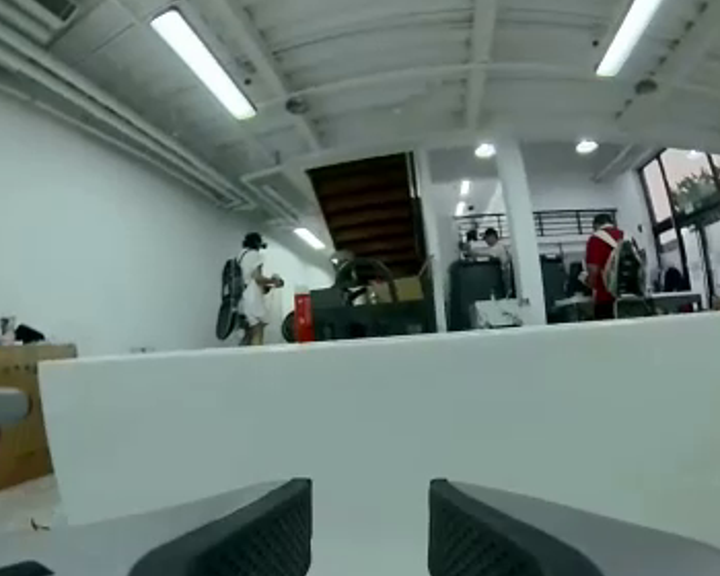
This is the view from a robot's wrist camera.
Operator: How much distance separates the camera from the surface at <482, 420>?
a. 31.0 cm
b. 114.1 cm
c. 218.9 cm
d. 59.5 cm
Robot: a.
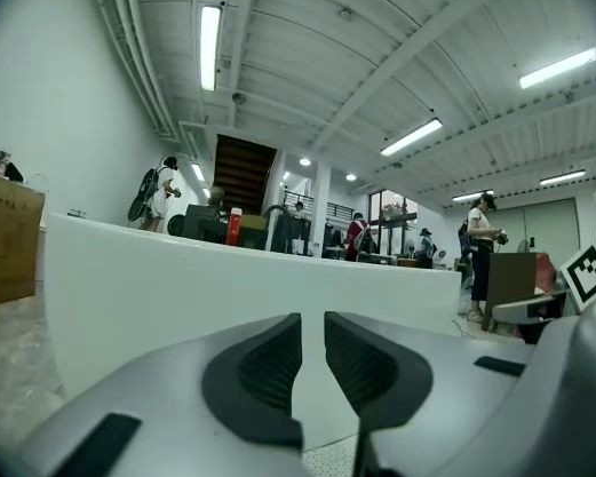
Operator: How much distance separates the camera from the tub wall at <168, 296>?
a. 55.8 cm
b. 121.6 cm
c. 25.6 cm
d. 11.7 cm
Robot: c.
